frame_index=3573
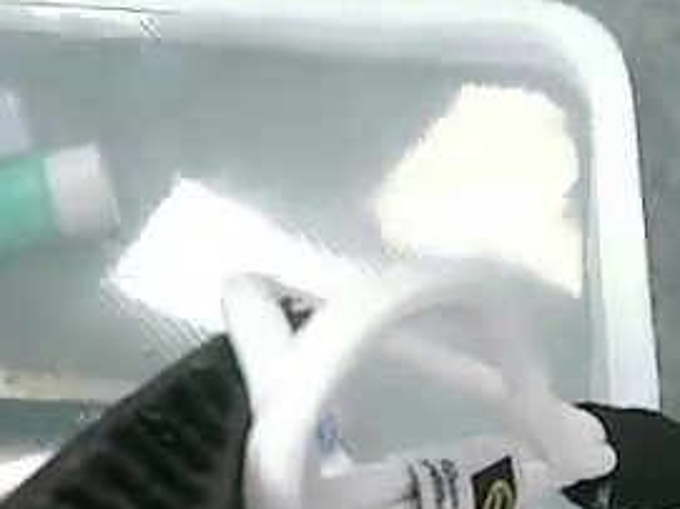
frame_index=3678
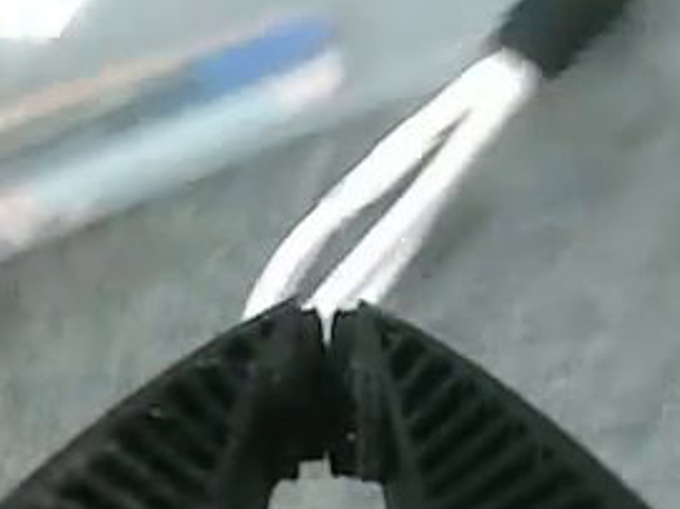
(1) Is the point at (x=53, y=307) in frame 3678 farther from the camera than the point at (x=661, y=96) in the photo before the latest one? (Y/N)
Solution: N
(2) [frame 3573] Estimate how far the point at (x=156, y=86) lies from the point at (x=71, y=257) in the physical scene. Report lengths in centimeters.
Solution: 4.5
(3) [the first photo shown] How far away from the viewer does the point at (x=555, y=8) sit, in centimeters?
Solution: 29.2
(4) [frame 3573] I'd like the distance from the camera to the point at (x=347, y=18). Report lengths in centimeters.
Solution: 28.4
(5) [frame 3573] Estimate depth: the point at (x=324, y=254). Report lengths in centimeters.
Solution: 27.7
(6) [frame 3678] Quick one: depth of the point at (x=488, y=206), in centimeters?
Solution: 25.5
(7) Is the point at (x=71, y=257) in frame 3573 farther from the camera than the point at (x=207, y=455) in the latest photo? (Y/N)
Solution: Y
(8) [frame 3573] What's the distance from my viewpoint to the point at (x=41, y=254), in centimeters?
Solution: 26.5
